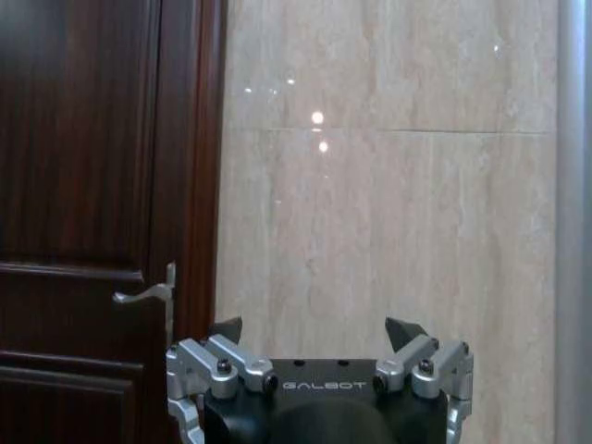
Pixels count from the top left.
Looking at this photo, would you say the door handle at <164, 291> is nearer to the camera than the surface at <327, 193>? No.
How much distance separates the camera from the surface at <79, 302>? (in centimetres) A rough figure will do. Close to 61 centimetres.
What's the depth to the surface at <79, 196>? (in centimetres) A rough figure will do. About 62 centimetres from the camera.
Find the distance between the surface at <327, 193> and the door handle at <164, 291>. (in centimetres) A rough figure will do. approx 33 centimetres
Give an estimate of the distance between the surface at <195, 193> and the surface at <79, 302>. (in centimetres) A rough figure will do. roughly 35 centimetres
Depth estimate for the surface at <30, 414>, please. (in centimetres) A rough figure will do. About 61 centimetres.
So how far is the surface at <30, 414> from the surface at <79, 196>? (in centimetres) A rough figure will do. Close to 35 centimetres.
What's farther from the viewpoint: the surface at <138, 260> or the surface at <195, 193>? The surface at <138, 260> is further away.
